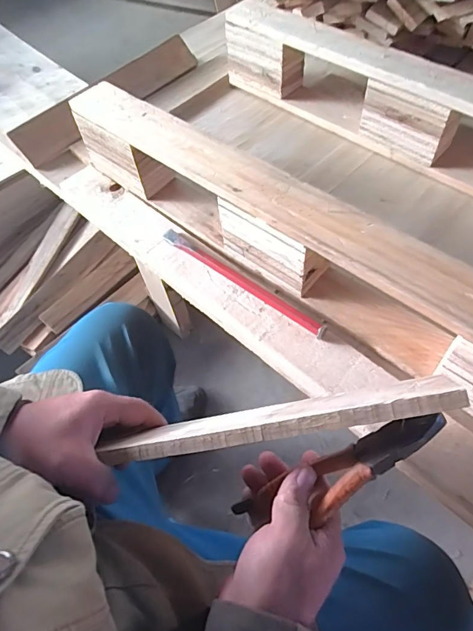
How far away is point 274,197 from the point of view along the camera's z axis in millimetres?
428

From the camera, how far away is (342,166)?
0.62 metres

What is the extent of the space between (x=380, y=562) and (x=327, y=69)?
0.77 m

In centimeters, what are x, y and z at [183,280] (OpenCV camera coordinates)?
(-6.4, -4.4, 52.3)

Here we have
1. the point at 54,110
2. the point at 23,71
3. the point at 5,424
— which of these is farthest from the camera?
the point at 23,71

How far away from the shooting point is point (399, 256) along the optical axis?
1.228ft

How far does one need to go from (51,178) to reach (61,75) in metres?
1.16

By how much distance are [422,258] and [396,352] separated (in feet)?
0.37

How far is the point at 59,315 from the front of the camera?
105.2cm

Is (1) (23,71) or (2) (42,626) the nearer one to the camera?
(2) (42,626)

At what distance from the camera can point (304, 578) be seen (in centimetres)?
30.3

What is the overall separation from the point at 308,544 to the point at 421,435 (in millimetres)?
119

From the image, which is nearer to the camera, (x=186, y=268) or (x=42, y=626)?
(x=42, y=626)

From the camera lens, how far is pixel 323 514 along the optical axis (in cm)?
34.0

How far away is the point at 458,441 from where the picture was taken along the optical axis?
0.39 meters

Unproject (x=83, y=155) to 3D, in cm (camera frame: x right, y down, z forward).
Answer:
(-23.9, -25.1, 65.8)

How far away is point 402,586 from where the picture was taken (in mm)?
452

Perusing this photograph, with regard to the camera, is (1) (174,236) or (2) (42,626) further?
(1) (174,236)

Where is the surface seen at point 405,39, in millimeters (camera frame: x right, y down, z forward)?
(291, -473, 694)

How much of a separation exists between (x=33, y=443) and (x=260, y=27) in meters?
0.66

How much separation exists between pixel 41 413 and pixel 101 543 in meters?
0.12

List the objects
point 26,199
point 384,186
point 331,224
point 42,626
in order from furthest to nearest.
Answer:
1. point 26,199
2. point 384,186
3. point 331,224
4. point 42,626

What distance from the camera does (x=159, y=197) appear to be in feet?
1.95
